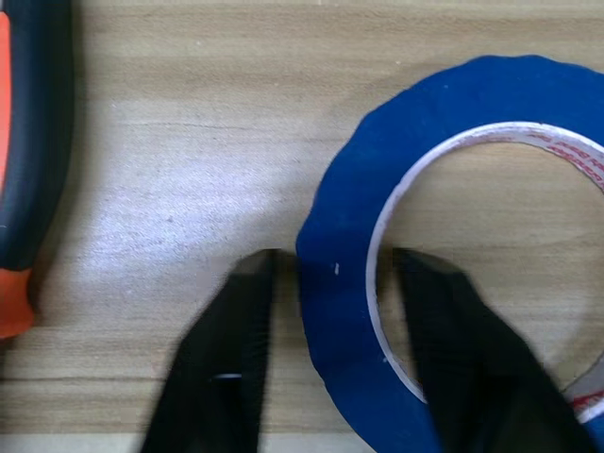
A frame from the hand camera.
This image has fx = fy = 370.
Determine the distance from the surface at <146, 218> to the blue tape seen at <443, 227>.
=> About 84 millimeters.
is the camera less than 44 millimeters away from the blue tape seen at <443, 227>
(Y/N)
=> N.
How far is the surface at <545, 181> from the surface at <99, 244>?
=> About 128 millimeters.
